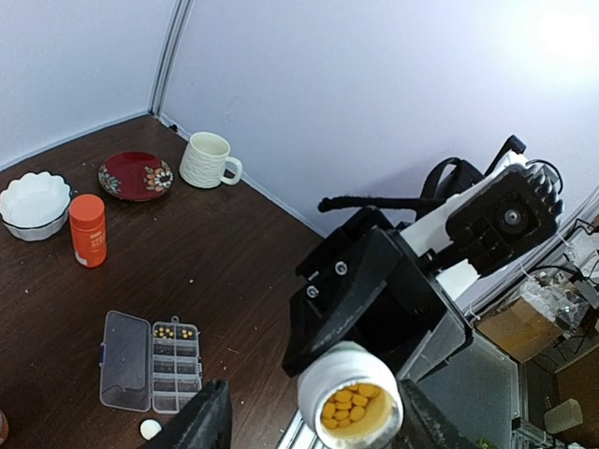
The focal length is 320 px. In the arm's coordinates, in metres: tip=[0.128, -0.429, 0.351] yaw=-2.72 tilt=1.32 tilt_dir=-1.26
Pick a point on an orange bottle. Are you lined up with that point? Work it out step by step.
Orange bottle: at (86, 210)
Going straight down, the gripper lands at: (311, 397)
Offset right in the picture ≈ -0.232 m
Offset up in the picture ≈ 0.248 m
Picture right, in the arm's axes = (cos(yaw), sin(yaw)) = (cos(-2.72), sin(-2.72)) = (-0.912, -0.409)
Picture up, in the arm's axes = (-sin(yaw), cos(yaw)) = (0.409, -0.912)
Move = offset right × picture right + offset up × picture up = -0.232 × (-0.912, -0.409) + 0.248 × (0.409, -0.912) = (0.313, -0.131) m
Goal = tip + move = (0.128, -0.429) + (0.313, -0.131) = (0.441, -0.560) m
Length of the move = √(0.313² + (-0.131)²) = 0.339 m
Lined up (within 0.02 m)? 0.339 ≥ 0.02, so no
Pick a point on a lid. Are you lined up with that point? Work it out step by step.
Lid: at (125, 354)
Going straight down, the gripper lands at: (311, 397)
Offset right in the picture ≈ -0.119 m
Offset up in the picture ≈ 0.125 m
Picture right, in the arm's axes = (cos(yaw), sin(yaw)) = (cos(-2.72), sin(-2.72)) = (-0.912, -0.409)
Picture up, in the arm's axes = (-sin(yaw), cos(yaw)) = (0.409, -0.912)
Move = offset right × picture right + offset up × picture up = -0.119 × (-0.912, -0.409) + 0.125 × (0.409, -0.912) = (0.160, -0.065) m
Goal = tip + move = (0.128, -0.429) + (0.160, -0.065) = (0.288, -0.494) m
Length of the move = √(0.160² + (-0.065)²) = 0.173 m
Lined up (within 0.02 m)? 0.173 ≥ 0.02, so no
